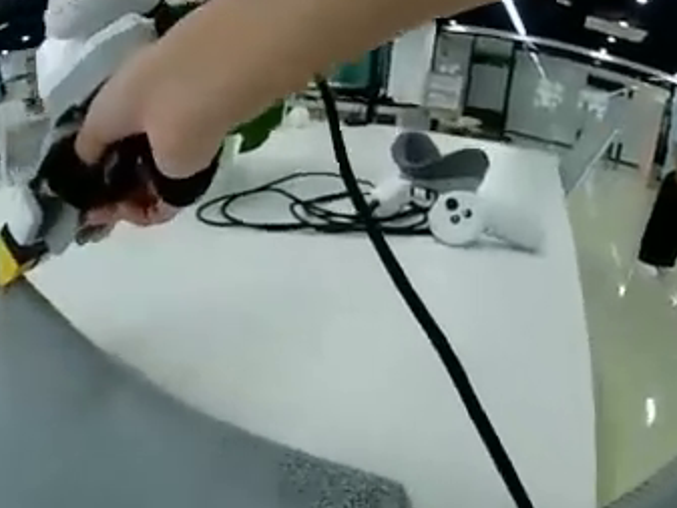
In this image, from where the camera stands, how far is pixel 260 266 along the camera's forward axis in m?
0.396

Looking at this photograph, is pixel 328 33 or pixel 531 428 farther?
pixel 531 428

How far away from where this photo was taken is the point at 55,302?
329mm

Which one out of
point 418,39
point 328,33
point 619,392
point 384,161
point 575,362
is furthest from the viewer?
point 418,39

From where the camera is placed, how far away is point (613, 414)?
4.312 ft

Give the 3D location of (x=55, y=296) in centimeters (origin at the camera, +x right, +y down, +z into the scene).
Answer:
(-27.1, 2.5, 33.8)

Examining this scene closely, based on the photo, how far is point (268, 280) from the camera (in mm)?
371

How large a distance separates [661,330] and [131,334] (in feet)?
8.429

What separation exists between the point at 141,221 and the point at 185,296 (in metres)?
0.134

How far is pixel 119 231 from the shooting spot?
0.483m

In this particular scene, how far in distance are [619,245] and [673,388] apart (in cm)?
196.7

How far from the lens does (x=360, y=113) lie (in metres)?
1.847

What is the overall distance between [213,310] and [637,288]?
2.928 m

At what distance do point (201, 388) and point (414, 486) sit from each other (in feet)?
0.450

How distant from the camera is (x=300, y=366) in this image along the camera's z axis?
0.859 feet

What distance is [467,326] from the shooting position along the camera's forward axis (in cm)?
31.2

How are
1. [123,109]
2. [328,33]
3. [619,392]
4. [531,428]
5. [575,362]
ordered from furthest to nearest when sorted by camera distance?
[619,392] → [575,362] → [531,428] → [123,109] → [328,33]

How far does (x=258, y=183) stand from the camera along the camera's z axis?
0.676 metres

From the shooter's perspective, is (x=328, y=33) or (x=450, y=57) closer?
(x=328, y=33)

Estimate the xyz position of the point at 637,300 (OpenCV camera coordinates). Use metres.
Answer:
(1.878, 0.229, 2.207)

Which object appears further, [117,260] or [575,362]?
[117,260]

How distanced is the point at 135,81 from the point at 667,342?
2518 millimetres

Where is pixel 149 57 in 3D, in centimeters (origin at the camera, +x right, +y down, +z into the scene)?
(-7.7, -8.0, 14.5)
